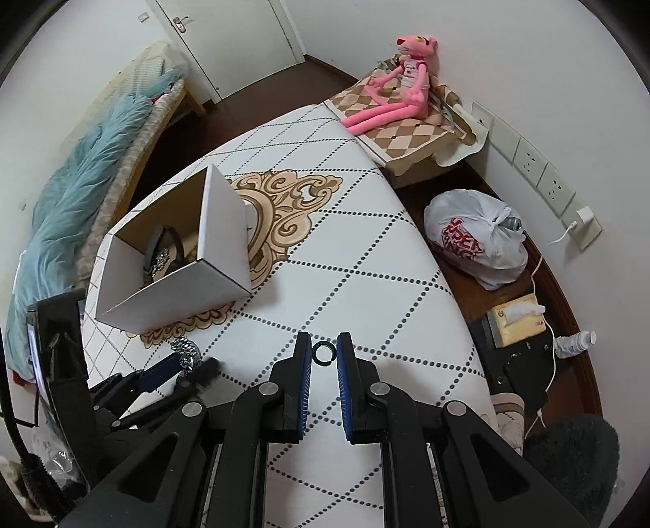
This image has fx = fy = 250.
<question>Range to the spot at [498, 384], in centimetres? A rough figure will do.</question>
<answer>43 centimetres</answer>
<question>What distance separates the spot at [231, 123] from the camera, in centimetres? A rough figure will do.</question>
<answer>140 centimetres</answer>
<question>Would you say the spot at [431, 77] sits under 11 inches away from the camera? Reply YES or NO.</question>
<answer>NO</answer>
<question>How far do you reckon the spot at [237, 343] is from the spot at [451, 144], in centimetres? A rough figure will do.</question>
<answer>65 centimetres</answer>
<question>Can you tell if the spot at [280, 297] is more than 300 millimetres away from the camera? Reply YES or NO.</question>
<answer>NO</answer>
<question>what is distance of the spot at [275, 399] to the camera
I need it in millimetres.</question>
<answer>73 millimetres</answer>
